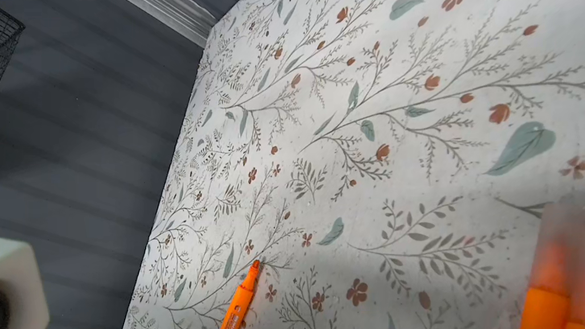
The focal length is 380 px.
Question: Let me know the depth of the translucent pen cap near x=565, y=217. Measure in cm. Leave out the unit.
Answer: 16.4

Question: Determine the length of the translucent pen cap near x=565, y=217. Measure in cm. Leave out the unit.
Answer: 3.8

